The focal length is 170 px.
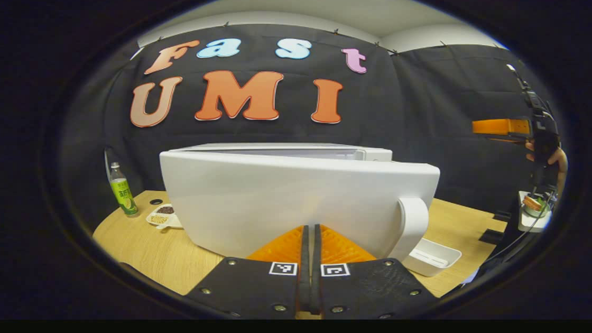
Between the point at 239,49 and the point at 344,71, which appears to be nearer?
the point at 239,49

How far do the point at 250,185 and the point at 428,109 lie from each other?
105.5 centimetres

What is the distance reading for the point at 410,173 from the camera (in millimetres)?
123

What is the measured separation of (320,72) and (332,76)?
6.8 centimetres

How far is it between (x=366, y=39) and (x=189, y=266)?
1699 millimetres

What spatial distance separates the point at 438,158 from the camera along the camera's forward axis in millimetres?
674

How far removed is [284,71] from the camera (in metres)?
0.67

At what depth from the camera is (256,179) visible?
15.2cm

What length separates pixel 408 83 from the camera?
31.07 inches

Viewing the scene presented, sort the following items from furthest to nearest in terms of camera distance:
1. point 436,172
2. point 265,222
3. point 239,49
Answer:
point 239,49 > point 265,222 > point 436,172

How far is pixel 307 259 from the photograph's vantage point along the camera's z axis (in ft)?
0.30

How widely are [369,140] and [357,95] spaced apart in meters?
0.29

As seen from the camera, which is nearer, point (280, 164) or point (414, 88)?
point (280, 164)

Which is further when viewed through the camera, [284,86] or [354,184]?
[284,86]

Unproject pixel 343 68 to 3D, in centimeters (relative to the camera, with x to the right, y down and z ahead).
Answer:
(24.4, -58.9, 72.8)

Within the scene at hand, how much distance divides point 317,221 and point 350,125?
0.77 m

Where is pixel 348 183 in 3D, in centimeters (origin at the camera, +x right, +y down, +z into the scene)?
(4.4, 1.6, 13.6)

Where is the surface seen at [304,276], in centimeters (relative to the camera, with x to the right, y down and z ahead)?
(0.3, 6.8, 7.4)

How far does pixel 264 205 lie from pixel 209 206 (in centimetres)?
7.9

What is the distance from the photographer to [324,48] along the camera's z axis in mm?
677

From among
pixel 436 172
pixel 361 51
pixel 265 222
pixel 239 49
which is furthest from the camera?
pixel 361 51

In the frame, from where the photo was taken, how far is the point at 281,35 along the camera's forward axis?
622 millimetres

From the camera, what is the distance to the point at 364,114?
2.701 ft
